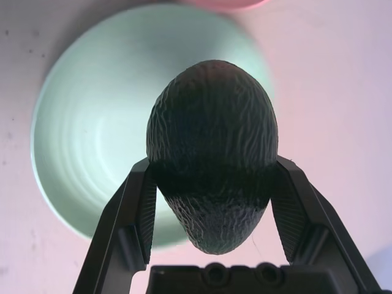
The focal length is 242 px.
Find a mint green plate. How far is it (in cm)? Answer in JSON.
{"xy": [92, 140], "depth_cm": 16.5}
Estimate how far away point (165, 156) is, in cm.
9.8
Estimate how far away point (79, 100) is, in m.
0.15
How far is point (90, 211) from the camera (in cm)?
18.6
